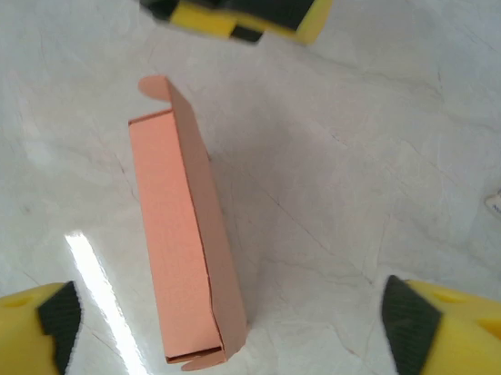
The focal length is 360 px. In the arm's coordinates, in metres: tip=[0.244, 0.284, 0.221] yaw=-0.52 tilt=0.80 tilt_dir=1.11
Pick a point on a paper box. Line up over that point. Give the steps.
Paper box: pixel (200, 306)
Spot straight below the gripper: (247, 295)
Gap right in the picture ≈ -0.023 m
Gap up in the picture ≈ -0.005 m
Picture right, in the arm's axes = (cos(yaw), sin(yaw)) = (cos(-0.52), sin(-0.52)) = (0.868, -0.497)
Picture up, in the arm's axes = (-sin(yaw), cos(yaw)) = (0.497, 0.868)
Move = gap right × picture right + gap up × picture up = -0.023 × (0.868, -0.497) + (-0.005) × (0.497, 0.868) = (-0.022, 0.007) m
New position = tip + move = (0.244, 0.284) + (-0.022, 0.007) = (0.222, 0.291) m
Length of the move = √((-0.022)² + 0.007²) = 0.023 m
Lined up before moving (within 0.02 m)? 0.023 ≥ 0.02, so no
